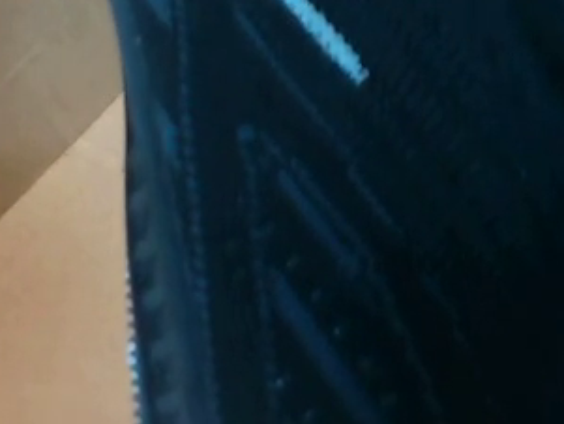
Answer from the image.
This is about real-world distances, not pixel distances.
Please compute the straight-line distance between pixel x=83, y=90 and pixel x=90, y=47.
1.6 centimeters.
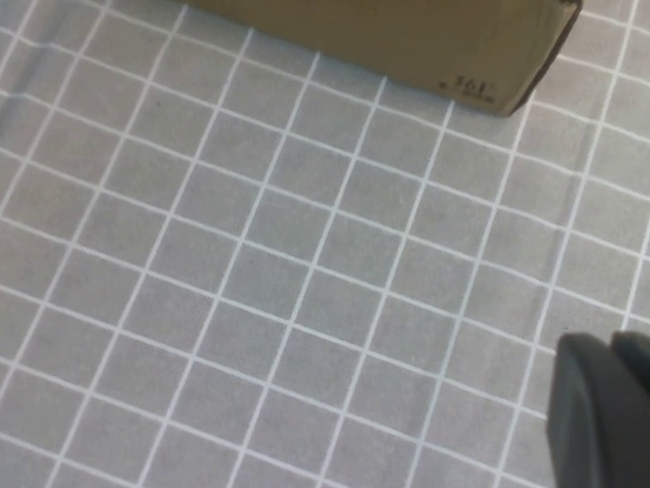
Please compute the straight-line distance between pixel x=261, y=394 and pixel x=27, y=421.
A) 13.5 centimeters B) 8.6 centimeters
A) 13.5 centimeters
